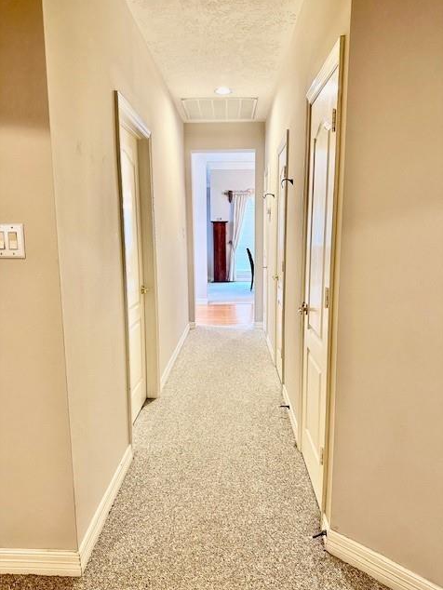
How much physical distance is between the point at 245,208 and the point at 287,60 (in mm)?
7112

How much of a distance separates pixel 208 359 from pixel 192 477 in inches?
79.9

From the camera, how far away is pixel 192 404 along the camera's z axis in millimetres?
3172

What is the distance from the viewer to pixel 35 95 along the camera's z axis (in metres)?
1.33

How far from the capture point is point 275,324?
4.03 metres

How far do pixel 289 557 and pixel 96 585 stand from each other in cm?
80

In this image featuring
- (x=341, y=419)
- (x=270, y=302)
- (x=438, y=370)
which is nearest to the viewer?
(x=438, y=370)

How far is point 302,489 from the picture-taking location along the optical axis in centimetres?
211

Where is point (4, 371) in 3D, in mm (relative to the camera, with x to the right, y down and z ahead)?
(-827, 292, 1477)

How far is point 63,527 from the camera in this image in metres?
1.57

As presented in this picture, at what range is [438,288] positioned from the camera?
4.30ft

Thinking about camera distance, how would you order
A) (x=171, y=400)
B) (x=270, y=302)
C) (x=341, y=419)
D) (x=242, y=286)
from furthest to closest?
(x=242, y=286) → (x=270, y=302) → (x=171, y=400) → (x=341, y=419)

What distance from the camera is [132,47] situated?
2.52m

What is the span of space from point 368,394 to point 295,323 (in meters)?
1.16

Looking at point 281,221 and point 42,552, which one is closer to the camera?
point 42,552

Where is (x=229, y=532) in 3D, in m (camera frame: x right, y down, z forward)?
(0.04, 1.11, 1.81)

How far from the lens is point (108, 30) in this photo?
203cm

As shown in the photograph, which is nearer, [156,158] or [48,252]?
[48,252]

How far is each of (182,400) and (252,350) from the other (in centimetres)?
148

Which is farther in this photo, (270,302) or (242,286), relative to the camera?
(242,286)

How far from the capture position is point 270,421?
2.88 metres

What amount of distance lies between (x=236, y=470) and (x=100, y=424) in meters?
0.89

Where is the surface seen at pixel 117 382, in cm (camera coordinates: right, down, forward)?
(-58, 48, 216)
